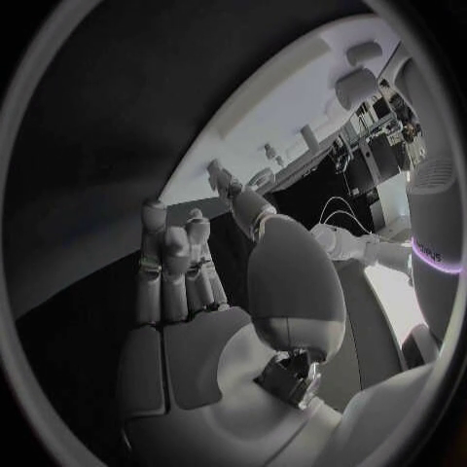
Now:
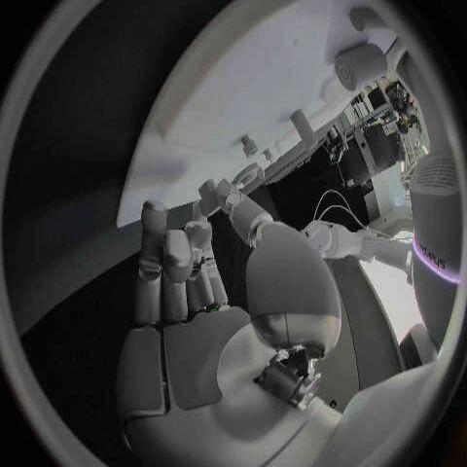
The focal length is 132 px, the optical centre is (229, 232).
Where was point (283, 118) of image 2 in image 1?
[294, 131]
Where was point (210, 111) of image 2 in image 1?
[252, 125]
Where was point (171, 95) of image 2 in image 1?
[231, 111]
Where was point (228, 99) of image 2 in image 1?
[263, 119]
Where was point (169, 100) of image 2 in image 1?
[229, 114]
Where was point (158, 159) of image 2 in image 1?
[206, 153]
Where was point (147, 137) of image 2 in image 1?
[206, 135]
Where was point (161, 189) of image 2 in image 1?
[198, 179]
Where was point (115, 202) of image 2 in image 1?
[161, 184]
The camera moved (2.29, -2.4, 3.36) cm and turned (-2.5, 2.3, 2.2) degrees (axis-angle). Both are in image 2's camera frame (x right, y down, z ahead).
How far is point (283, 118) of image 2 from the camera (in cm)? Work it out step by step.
Same point in image 1: (294, 131)
Lens distortion: too large to triangulate
Depth by eye ≈ 11.1 cm
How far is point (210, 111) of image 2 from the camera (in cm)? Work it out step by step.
Same point in image 1: (252, 125)
Lens distortion: too large to triangulate
Depth by eye ≈ 5.9 cm
